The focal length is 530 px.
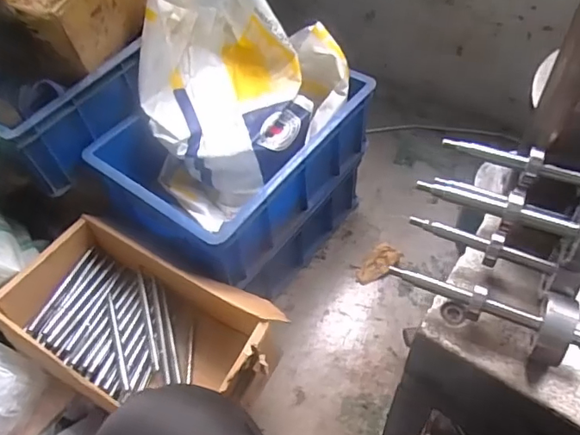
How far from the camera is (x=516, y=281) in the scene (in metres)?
0.454

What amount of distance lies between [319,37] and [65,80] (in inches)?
15.49

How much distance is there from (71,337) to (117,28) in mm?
461

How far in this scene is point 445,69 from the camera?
1147mm

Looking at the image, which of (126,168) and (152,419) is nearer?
(152,419)

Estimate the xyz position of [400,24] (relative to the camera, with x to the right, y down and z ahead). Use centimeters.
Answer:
(24.4, -42.8, 116.1)

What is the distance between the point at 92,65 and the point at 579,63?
0.626m

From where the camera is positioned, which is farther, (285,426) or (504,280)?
(285,426)

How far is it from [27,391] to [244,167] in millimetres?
438

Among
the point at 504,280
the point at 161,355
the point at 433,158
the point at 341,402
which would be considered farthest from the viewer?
the point at 433,158

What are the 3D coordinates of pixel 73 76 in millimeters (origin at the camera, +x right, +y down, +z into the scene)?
(-308, -201, 740)

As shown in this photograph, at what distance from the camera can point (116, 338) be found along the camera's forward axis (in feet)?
2.506

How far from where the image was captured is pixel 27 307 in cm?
77.3

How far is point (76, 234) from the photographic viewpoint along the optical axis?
2.688 ft

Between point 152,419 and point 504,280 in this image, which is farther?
point 504,280

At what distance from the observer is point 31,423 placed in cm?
72.7

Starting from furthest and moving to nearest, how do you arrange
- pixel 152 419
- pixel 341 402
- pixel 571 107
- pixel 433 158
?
pixel 433 158
pixel 341 402
pixel 571 107
pixel 152 419

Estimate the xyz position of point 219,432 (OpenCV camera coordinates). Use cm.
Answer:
(-4.7, 14.2, 34.9)

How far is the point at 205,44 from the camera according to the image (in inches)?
35.12

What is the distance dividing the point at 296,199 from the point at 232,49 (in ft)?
0.986

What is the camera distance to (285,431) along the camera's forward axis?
81.2 cm

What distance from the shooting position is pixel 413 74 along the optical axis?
3.929 ft

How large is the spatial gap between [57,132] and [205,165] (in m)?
0.220
